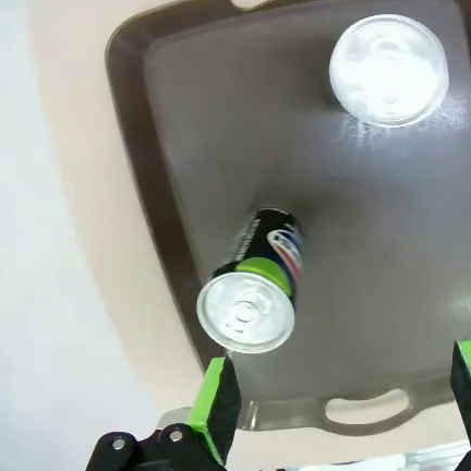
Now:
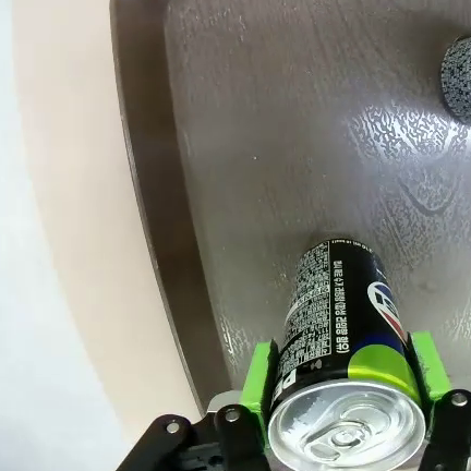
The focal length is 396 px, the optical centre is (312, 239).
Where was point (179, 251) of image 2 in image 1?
[167, 223]
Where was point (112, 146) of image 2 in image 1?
[117, 156]
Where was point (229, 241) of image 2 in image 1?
[201, 214]
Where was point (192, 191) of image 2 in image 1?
[173, 182]
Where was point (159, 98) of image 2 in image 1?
[145, 122]
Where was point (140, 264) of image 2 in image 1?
[142, 237]
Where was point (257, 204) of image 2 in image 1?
[217, 186]
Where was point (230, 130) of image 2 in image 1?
[194, 138]
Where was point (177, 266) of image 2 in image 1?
[166, 234]
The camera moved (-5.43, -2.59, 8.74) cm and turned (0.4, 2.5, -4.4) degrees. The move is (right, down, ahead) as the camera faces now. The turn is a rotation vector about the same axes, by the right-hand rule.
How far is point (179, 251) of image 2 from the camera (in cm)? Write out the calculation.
Same point in image 1: (167, 223)
Lens distortion: too large to triangulate
Depth ≈ 20.8 cm
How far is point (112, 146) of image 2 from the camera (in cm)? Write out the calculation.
Same point in image 1: (117, 156)
Lens distortion: too large to triangulate
Depth ≈ 19.9 cm
